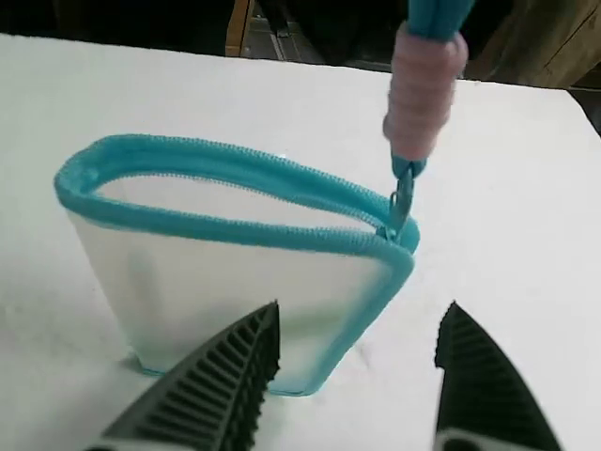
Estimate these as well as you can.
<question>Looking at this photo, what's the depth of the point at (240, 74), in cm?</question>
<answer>51.2 cm</answer>
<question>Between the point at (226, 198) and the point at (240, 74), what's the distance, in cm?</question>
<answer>19.6 cm</answer>
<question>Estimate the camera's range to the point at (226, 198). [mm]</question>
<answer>395 mm</answer>
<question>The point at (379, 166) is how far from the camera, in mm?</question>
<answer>487 mm</answer>
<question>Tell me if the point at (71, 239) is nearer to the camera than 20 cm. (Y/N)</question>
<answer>N</answer>
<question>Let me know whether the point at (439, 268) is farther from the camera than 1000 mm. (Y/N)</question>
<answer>N</answer>
